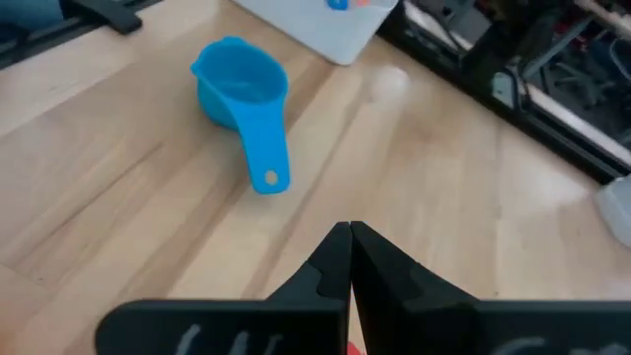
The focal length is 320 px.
(1) In terms of depth, which comes first from the camera: the light blue cup at pixel (242,84) or the basket at pixel (325,24)?
a: the light blue cup b: the basket
Solution: a
(2) In terms of depth, which comes first from the camera: the surface at (363,40) or the surface at (286,158)?
a: the surface at (363,40) b: the surface at (286,158)
Solution: b
(3) In terms of depth, which comes first from the camera: the surface at (483,36) or the surface at (287,180)?
a: the surface at (287,180) b: the surface at (483,36)
Solution: a
(4) In terms of depth, which comes first from the camera: the surface at (24,125) or the surface at (545,190)?
a: the surface at (24,125) b: the surface at (545,190)
Solution: a
(5) Let me know the depth of the surface at (239,282).
a: 2.4 cm b: 19.8 cm c: 9.8 cm d: 4.8 cm
Solution: b
(6) Measure how far the light blue cup at pixel (242,84) and the basket at pixel (325,24) are from each other.
a: 7.3 cm b: 4.2 cm c: 12.7 cm
Solution: c
(7) Give the 3D distance separating the surface at (286,158) and the surface at (545,190).
a: 36.2 cm b: 65.8 cm
Solution: a
